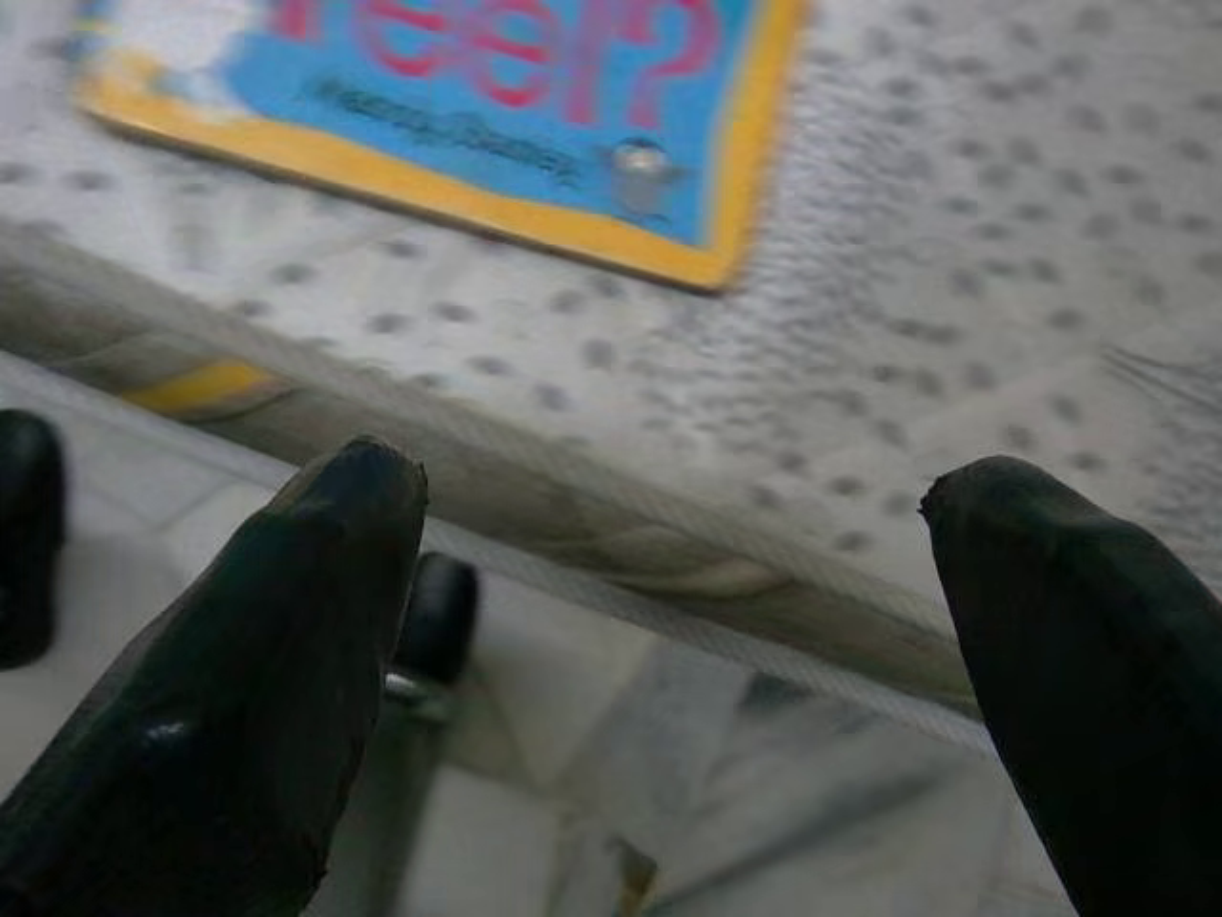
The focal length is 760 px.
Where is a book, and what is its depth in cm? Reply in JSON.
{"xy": [478, 96], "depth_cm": 19.9}
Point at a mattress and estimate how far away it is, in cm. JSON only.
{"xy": [957, 289], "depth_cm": 22.6}
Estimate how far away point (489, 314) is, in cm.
20.8
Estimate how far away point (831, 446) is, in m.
0.223
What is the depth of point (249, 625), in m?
0.061
